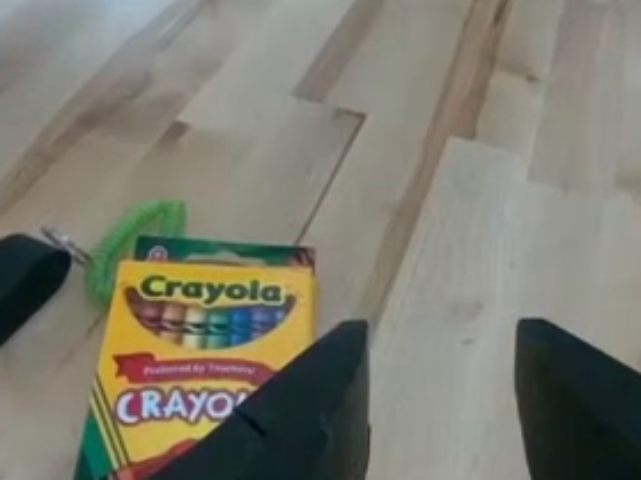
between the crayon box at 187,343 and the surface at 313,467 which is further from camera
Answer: The crayon box at 187,343.
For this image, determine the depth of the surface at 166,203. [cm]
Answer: 32.7 cm.
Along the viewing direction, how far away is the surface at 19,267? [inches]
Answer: 10.8 in.
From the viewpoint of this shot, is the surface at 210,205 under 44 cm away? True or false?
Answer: True.
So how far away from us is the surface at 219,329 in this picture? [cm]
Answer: 26.4 cm.
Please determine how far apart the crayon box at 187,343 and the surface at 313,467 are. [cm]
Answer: 20.1 cm.
